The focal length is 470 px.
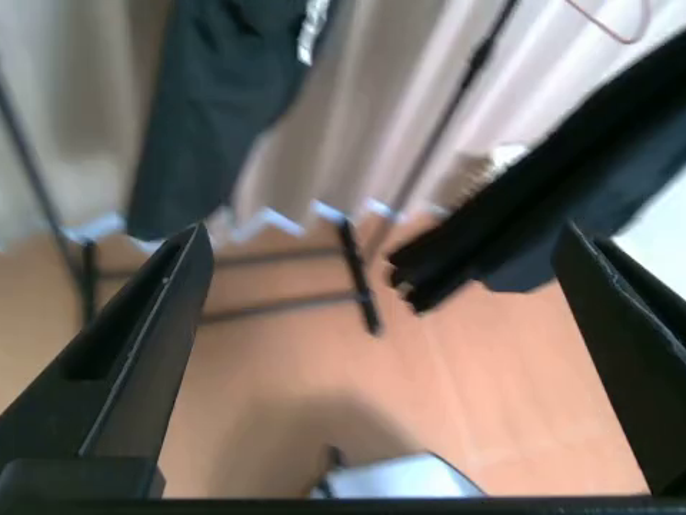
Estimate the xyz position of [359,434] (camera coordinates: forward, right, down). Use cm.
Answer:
(123.3, 4.5, 46.5)

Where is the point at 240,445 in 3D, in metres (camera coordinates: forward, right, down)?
(1.161, -0.252, 0.464)

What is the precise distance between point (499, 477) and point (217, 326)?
0.868 m

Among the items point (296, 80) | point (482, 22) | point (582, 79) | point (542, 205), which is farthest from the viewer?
point (582, 79)

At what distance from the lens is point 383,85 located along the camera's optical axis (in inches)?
42.96

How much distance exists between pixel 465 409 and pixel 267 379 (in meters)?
0.565

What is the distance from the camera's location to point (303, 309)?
1.381 m

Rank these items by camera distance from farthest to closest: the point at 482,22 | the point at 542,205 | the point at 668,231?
the point at 668,231 > the point at 482,22 > the point at 542,205

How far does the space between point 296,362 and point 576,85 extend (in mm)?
1058

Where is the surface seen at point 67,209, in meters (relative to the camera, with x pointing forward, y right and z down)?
(1.223, -0.713, -0.125)

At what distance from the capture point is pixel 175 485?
108.9cm

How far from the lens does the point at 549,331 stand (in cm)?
154.4

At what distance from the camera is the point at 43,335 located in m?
1.201

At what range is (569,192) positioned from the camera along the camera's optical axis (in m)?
0.520

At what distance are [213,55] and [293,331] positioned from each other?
934 mm

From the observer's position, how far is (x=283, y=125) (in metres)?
1.156

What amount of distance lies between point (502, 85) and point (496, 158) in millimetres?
308

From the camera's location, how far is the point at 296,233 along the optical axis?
4.986 feet

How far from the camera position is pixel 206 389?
1212 mm

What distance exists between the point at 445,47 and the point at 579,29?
0.338 m

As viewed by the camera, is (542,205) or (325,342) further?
(325,342)

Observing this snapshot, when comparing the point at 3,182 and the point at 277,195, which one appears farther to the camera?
the point at 277,195

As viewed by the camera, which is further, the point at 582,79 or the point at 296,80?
the point at 582,79
